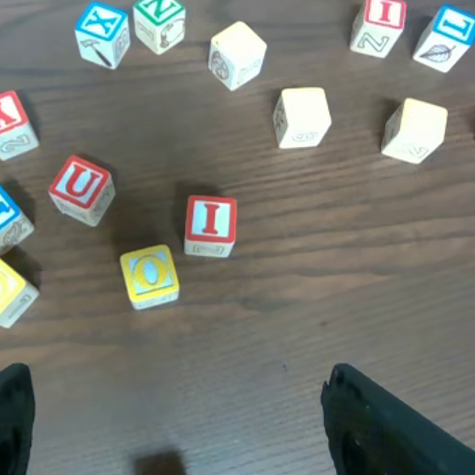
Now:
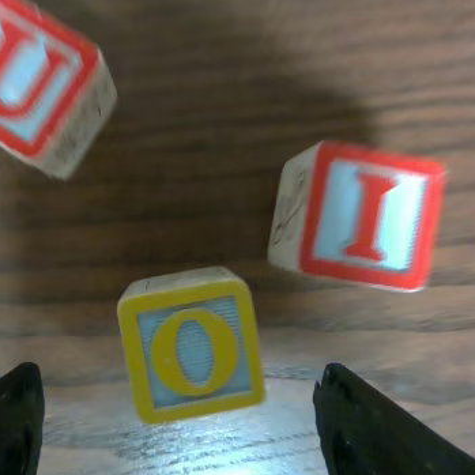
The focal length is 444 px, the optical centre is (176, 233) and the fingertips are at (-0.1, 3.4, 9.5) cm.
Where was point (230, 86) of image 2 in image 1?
[162, 185]
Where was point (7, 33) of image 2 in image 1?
[76, 168]
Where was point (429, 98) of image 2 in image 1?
[245, 183]
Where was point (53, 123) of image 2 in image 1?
[93, 197]
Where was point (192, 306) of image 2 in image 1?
[148, 256]
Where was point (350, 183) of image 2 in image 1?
[203, 207]
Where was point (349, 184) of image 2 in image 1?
[202, 208]
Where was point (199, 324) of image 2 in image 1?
[151, 262]
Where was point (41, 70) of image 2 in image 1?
[89, 179]
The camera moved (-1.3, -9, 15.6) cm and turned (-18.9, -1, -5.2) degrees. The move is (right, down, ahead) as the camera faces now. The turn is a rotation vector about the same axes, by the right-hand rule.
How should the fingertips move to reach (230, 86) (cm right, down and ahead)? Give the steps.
Same point in image 1: (162, 185)
Lens distortion: small
Without the rotation = (162, 185) rotated by (18.9, 1, 5.2) degrees = (181, 25)
Disparity in y = 25 - 86 = -61 px
Pixels from centre = 25 - 233 = -208 px
Depth = (focal length * move down - pixels from centre * move ahead) / disparity = (444 * (-9) - (-208) * 15.6) / (-61) = (-3996 - (-3244.8)) / (-61) = -751.2 / (-61) = 12.3 cm
Right of the camera = (x - centre x) * depth / focal length = (230 - 176) * 12.3 / 444 = 1.5 cm
Down from the camera = (y - centre y) * depth / focal length = (86 - 233) * 12.3 / 444 = -4.1 cm
Offset = (right, down, depth) - fingertips = (1.5, -4.1, 12.3) - (-0.1, 3.4, 9.5) = (1.6, -7.5, 2.8) cm
Between the fingers? no
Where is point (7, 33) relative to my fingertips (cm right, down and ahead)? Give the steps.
Same point in image 1: (76, 168)
Lens distortion: small
Without the rotation = (76, 168) rotated by (18.9, 1, 5.2) degrees = (87, -5)
Disparity in x = 87 - 7 = 80 px
Pixels from centre = 87 - 176 = -89 px
Depth = (focal length * move right - pixels from centre * move ahead) / disparity = (444 * (-1.3) - (-89) * 15.6) / 80 = (-577.2 - (-1388.4)) / 80 = 811.2 / 80 = 10.1 cm
Right of the camera = (x - centre x) * depth / focal length = (7 - 176) * 10.1 / 444 = -3.8 cm
Down from the camera = (y - centre y) * depth / focal length = (33 - 233) * 10.1 / 444 = -4.5 cm
Offset = (right, down, depth) - fingertips = (-3.8, -4.5, 10.1) - (-0.1, 3.4, 9.5) = (-3.7, -7.9, 0.6) cm
Between the fingers? no
